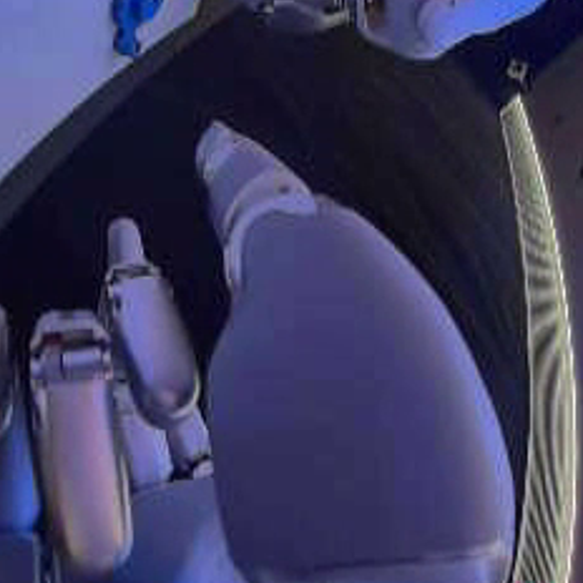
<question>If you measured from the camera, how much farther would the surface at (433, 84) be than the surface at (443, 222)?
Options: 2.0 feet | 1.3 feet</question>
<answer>1.3 feet</answer>
